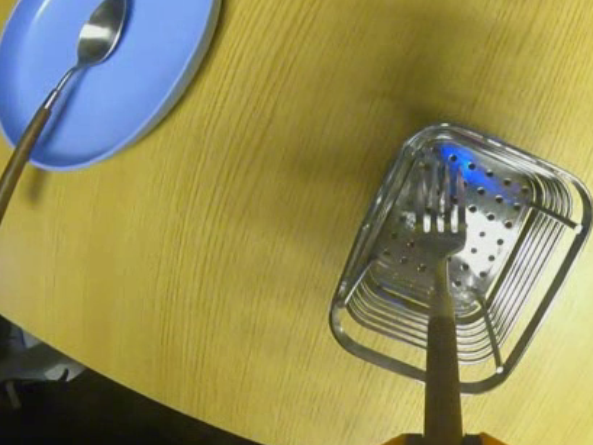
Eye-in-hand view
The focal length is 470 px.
distance camera the surface at (89,310)
0.369 m
Estimate how far from the lens the surface at (187,228) is.
0.320 m
Depth to the surface at (471,21), please.
0.242 m
